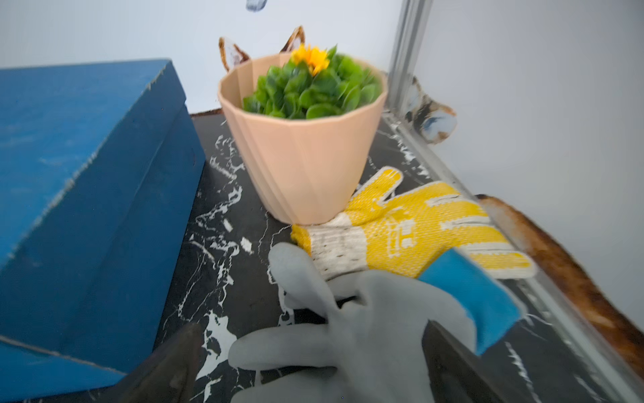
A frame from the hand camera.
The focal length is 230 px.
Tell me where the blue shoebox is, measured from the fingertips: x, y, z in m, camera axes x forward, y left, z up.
(0.041, 0.129, 0.080)

